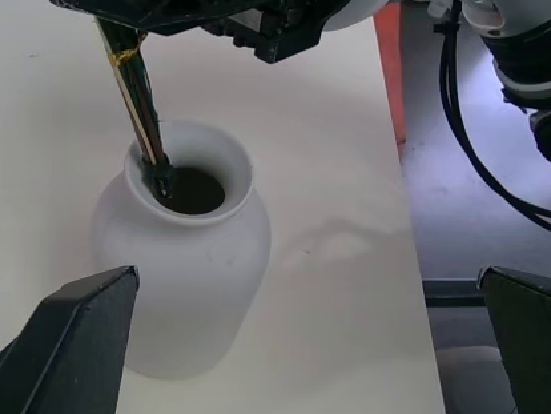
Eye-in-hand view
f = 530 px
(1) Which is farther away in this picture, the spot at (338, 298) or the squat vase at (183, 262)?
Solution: spot at (338, 298)
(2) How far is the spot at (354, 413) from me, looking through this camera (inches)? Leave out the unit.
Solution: 11.5
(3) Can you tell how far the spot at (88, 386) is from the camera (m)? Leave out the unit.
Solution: 0.072
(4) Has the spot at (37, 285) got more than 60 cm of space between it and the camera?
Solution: no
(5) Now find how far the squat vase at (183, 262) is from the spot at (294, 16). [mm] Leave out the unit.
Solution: 94
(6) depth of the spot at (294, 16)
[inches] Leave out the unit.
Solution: 6.7
